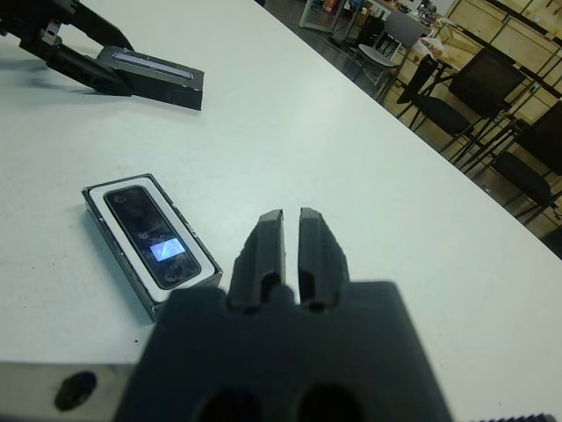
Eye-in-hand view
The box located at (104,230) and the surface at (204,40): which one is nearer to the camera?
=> box located at (104,230)
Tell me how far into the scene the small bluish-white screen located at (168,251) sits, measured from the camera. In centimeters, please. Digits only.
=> 17.9
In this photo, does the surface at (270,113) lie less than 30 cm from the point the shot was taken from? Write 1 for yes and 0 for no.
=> 0
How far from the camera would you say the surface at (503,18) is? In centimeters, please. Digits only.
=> 217.5
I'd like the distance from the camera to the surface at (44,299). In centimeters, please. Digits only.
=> 15.3
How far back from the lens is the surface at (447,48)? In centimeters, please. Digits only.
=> 257.1
